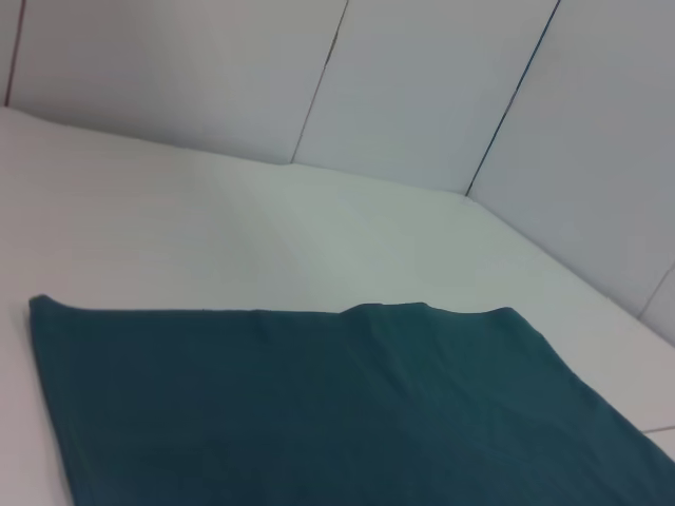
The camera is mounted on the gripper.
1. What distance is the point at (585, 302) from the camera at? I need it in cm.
About 92.8 cm from the camera.
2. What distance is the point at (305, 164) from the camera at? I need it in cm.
About 100.2 cm from the camera.
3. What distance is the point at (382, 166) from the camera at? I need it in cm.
About 108.1 cm from the camera.
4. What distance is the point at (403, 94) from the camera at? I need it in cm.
About 102.5 cm from the camera.
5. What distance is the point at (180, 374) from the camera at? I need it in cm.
About 45.4 cm from the camera.
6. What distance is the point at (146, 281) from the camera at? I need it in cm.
About 54.5 cm from the camera.
